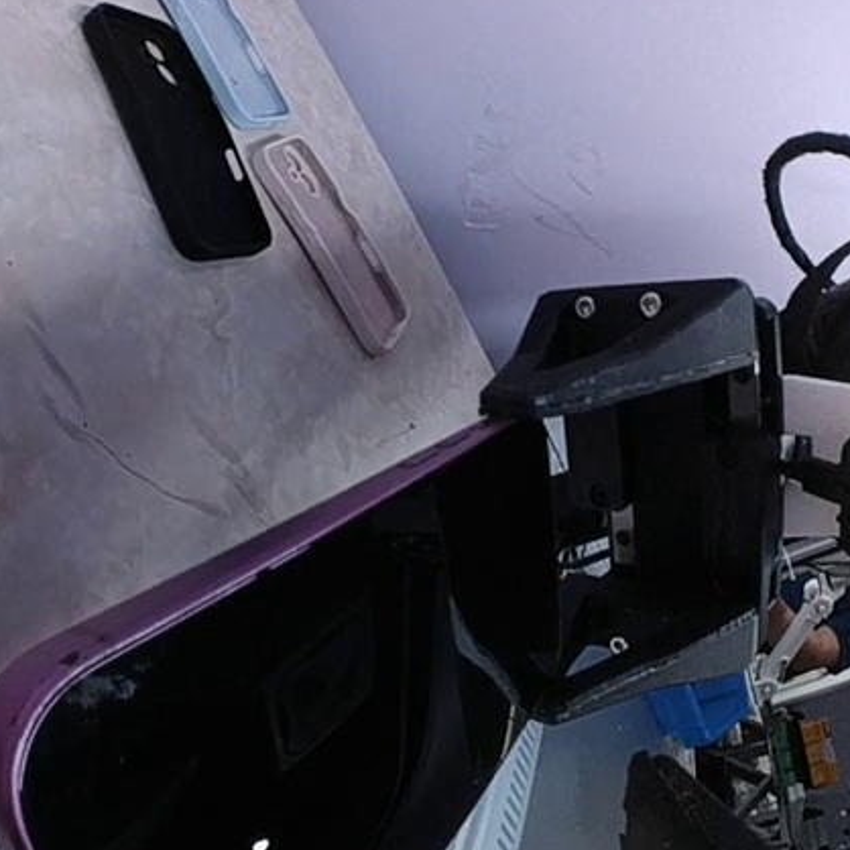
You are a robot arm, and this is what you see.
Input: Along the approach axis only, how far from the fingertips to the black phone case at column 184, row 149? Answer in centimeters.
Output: 30.2
